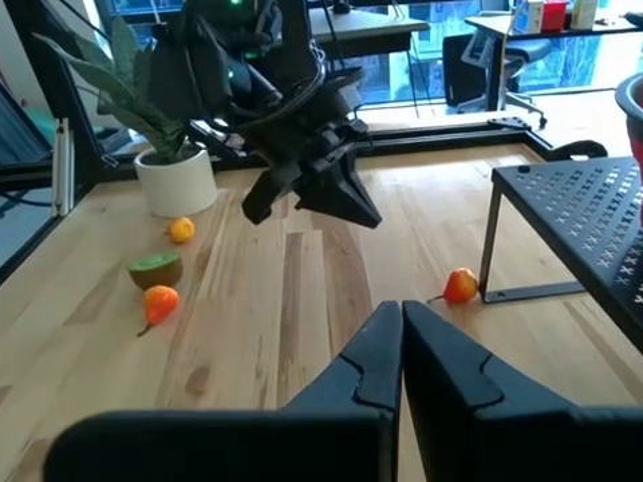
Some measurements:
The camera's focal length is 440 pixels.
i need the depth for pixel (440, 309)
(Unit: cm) 40.2 cm
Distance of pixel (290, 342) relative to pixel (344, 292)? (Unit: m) 0.081 m
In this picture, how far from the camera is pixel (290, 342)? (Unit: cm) 39.1 cm
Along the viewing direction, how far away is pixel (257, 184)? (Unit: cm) 35.1 cm
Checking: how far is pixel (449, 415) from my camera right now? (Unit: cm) 6.5 cm
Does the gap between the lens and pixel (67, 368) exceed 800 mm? no
